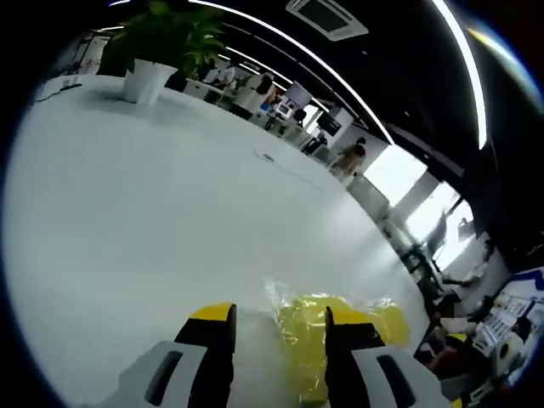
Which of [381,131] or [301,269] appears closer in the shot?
[301,269]

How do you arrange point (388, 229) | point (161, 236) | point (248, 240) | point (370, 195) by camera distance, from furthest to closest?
point (388, 229) → point (370, 195) → point (248, 240) → point (161, 236)

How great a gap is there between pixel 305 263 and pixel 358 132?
651.9 centimetres

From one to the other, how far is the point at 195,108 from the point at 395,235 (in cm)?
227.6

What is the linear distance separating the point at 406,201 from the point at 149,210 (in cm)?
506.9

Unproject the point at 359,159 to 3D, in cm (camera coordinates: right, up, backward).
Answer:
(151.8, 121.0, -307.9)

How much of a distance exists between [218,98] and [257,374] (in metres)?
3.264

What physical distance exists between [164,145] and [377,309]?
1.337ft

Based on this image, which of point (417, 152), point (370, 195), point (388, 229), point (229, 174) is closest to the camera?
point (229, 174)

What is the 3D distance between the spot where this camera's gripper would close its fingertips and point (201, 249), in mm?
82

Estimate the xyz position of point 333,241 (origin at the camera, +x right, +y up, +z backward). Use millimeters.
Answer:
(106, -39, -352)

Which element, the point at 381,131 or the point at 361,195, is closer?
the point at 361,195

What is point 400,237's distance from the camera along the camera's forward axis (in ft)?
5.907

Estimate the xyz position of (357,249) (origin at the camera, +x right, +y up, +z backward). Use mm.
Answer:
(188, -67, -412)

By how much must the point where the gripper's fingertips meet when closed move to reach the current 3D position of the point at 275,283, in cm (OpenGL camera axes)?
(-0.3, -1.4, -5.8)

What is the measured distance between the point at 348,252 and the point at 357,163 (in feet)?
10.813

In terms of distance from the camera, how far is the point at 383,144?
4.545m

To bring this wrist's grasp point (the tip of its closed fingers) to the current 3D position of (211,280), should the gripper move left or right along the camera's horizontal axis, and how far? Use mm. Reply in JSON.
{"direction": "left", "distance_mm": 56}

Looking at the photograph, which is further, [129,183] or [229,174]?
[229,174]

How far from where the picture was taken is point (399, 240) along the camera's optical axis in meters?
1.791

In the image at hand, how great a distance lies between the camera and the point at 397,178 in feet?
13.570

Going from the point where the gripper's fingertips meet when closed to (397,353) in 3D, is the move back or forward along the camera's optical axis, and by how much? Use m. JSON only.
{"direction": "back", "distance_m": 0.075}

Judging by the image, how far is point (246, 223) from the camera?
226mm

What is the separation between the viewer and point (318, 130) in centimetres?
332.6

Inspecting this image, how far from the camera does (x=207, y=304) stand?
0.397 feet

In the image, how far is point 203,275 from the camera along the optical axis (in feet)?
0.449

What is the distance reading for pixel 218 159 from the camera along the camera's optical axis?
31.2cm
